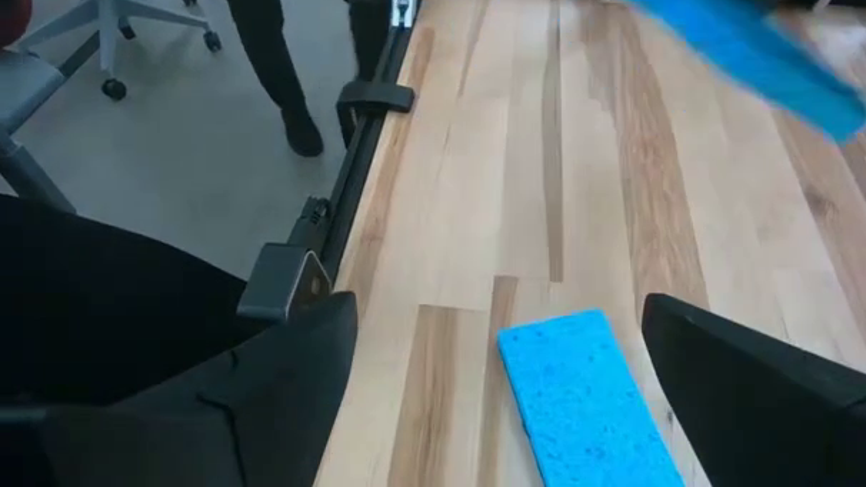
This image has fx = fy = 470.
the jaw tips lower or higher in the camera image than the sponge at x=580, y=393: Higher.
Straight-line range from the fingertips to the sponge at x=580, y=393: 16.6 cm.
